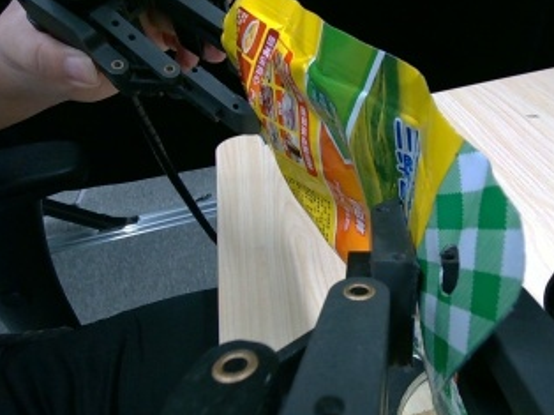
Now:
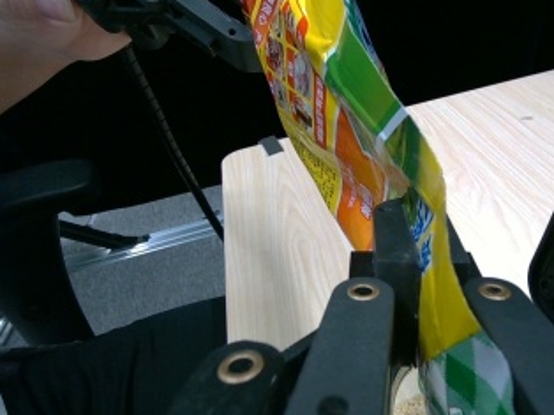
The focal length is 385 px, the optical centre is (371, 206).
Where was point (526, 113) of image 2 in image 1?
[532, 111]
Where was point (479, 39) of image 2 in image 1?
[481, 29]
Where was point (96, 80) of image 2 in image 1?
hidden
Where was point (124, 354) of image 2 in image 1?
[110, 347]
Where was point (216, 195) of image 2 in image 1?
[208, 177]
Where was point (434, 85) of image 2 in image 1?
[434, 75]
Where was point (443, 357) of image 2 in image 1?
on the gripper
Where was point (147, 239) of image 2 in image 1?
[136, 220]
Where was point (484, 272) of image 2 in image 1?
hidden
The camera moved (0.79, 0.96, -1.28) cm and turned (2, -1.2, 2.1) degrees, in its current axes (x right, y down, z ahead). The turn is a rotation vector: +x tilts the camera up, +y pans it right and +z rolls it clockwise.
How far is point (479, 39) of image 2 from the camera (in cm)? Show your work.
Same point in image 1: (481, 29)
Lens distortion: small
Corrected for the turn = (481, 29) rotated by (-2, 1.2, -2.1) degrees = (482, 40)
Parallax in x = 482 - 479 = 3 px, too small to triangulate
Depth ~ 134.3 cm
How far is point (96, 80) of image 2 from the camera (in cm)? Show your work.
Same point in image 1: hidden, so can't triangulate
Depth ~ 108.3 cm
